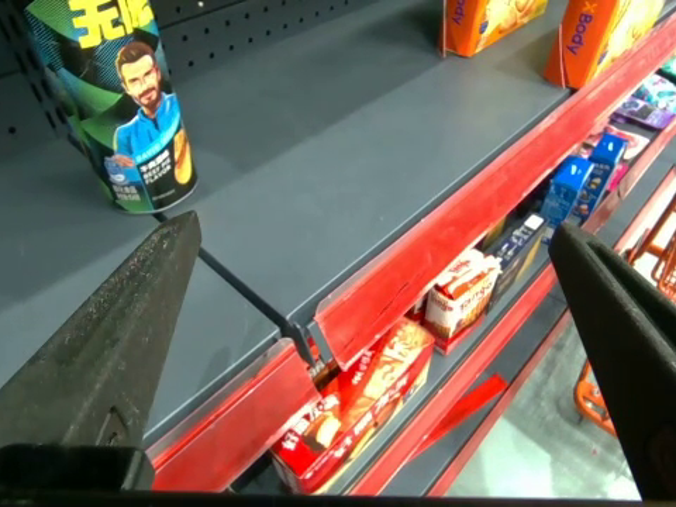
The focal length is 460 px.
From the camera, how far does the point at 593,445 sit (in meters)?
1.07

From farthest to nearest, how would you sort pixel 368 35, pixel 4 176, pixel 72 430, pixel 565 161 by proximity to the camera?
pixel 565 161 > pixel 368 35 > pixel 4 176 > pixel 72 430

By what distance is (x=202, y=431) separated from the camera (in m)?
0.23

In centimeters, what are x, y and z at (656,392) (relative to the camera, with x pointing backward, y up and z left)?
(-8.4, -2.5, -5.7)

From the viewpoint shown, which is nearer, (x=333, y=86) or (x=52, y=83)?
(x=52, y=83)

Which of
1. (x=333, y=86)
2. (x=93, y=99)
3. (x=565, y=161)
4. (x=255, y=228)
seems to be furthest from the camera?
(x=565, y=161)

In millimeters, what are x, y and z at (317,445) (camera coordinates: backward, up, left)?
(-523, -214, 24)

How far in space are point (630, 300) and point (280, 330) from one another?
199mm

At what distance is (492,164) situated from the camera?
14.12 inches

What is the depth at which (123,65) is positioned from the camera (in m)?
0.26

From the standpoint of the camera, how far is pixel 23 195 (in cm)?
34.2

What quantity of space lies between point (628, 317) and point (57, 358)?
10.6cm

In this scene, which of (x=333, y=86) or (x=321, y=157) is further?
(x=333, y=86)

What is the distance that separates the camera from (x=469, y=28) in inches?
18.19

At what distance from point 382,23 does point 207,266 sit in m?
0.39

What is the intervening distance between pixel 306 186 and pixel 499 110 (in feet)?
0.63

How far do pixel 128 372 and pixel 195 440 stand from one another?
156 mm

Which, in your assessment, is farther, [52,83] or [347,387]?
[347,387]

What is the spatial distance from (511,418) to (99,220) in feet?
3.46

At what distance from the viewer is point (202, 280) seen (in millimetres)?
285

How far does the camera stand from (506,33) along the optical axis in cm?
50.8

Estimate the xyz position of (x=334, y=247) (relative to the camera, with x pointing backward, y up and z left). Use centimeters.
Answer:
(-30.2, 0.4, 0.3)

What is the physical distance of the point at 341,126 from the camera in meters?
0.40
